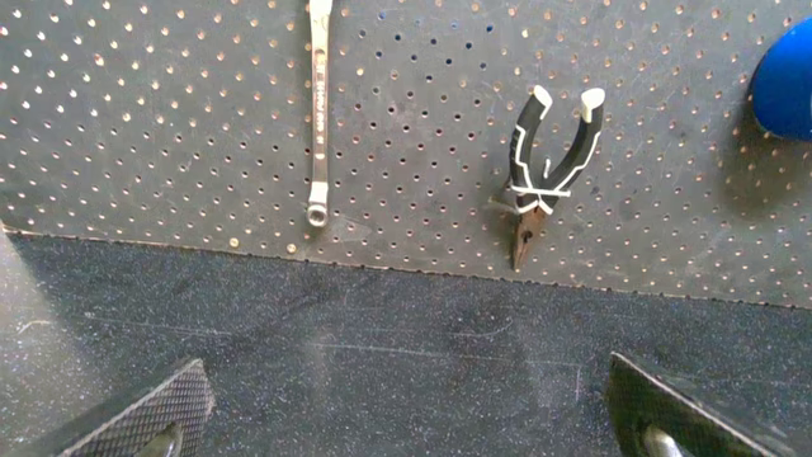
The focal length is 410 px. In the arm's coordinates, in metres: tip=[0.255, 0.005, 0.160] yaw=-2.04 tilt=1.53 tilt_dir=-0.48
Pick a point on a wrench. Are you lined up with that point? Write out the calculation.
Wrench: pixel (317, 114)
Going straight down, the gripper lands: below the picture
Offset right in the picture ≈ -0.075 m
Offset up in the picture ≈ 0.243 m
Picture right, in the arm's axes = (cos(yaw), sin(yaw)) = (cos(-2.04), sin(-2.04)) = (-0.452, -0.892)
Picture up, in the arm's axes = (-sin(yaw), cos(yaw)) = (0.892, -0.452)
Move = offset right * picture right + offset up * picture up = -0.075 * (-0.452, -0.892) + 0.243 * (0.892, -0.452) = (0.251, -0.043) m
Goal = tip + move = (0.255, 0.005) + (0.251, -0.043) = (0.506, -0.038) m
Length of the move = sqrt(0.251^2 + (-0.043)^2) = 0.255 m
Lined up (within 0.02 m)? 0.255 >= 0.02, so no
